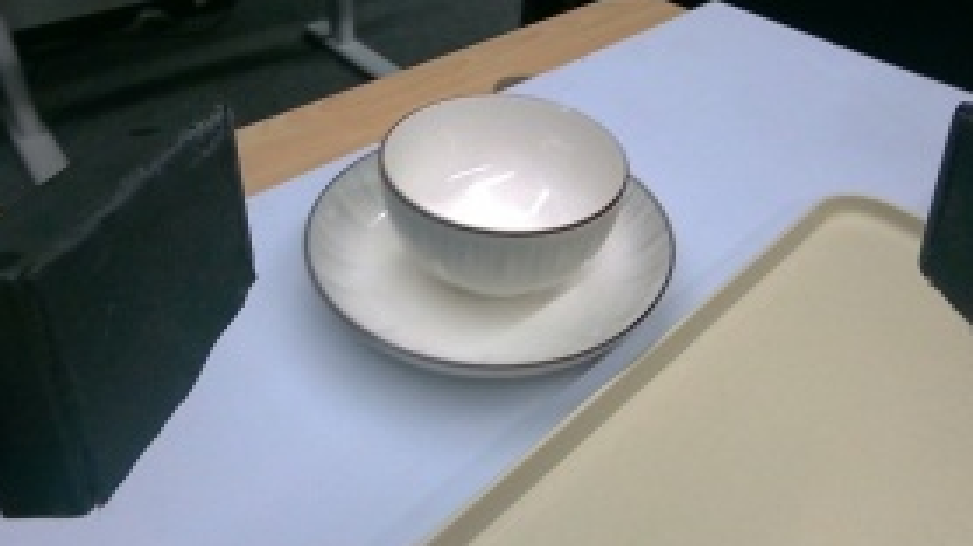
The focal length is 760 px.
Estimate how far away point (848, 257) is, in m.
0.423
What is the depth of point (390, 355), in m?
0.315
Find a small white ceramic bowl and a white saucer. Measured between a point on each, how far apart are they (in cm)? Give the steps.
Small white ceramic bowl: at (505, 173), depth ≈ 39.1 cm
White saucer: at (460, 334), depth ≈ 34.6 cm
Difference across the image ≈ 7.6 cm
Depth difference = 39.1 - 34.6 = 4.5 cm
Total distance = √(difference across the image² + depth difference²) = √(7.6² + 4.5²) = 8.8 cm
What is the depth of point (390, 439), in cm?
30.6
